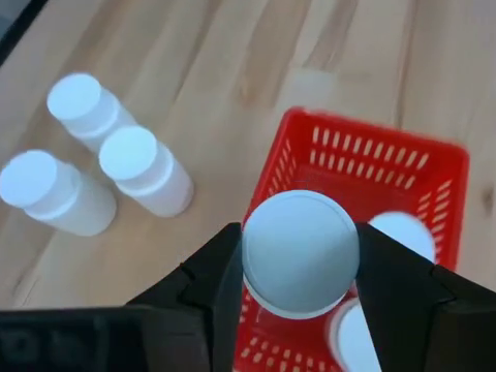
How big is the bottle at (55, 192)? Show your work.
True size ≈ 7.5 cm
Opposite edges: (4, 166), (110, 221)
Size in the image = √((110 - 4)² + (221 - 166)²) = 119 px
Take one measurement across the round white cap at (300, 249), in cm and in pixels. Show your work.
True size ≈ 3.6 cm
Opposite edges: (297, 190), (304, 317)
Size in the image = √((304 - 297)² + (317 - 190)²) = 127 px
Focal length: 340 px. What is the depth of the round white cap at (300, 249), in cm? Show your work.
Distance from the camera = focal length × true size / size in the image = 340 × 3.6 / 127 = 9.6 cm
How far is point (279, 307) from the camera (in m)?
0.093
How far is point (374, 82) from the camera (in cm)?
28.8
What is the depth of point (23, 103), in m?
0.305
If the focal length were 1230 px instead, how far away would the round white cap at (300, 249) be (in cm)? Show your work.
Distance from the camera = focal length × true size / size in the image = 1230 × 3.6 / 127 = 34.9 cm
